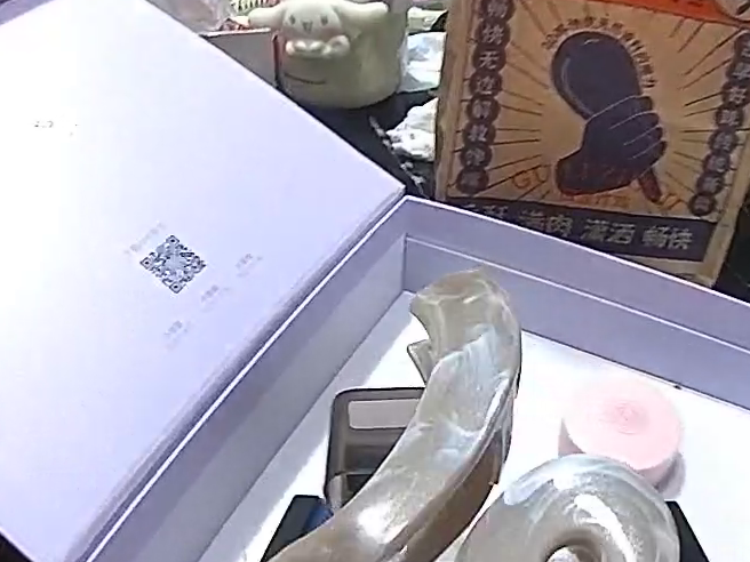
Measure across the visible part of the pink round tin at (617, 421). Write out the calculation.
Real size ≈ 4.9 cm
Opposite edges: (566, 404), (680, 443)
Size in the image = √((680 − 566)² + (443 − 404)²) = 120 px
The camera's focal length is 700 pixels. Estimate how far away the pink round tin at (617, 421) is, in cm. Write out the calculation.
Distance from the camera = focal length × real size / size in the image = 700 × 4.9 / 120 = 28.6 cm
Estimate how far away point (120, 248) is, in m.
0.227
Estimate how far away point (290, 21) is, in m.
0.417
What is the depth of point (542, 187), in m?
0.325
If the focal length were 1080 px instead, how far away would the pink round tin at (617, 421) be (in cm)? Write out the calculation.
Distance from the camera = focal length × real size / size in the image = 1080 × 4.9 / 120 = 44.1 cm
